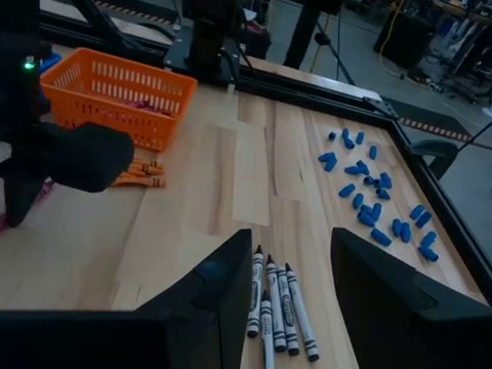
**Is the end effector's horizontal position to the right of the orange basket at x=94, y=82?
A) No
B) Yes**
B

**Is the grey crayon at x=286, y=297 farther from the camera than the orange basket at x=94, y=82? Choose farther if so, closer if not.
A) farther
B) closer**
B

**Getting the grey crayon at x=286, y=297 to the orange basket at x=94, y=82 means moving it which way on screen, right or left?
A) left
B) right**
A

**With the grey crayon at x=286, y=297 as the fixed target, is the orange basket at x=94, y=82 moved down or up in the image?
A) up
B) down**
B

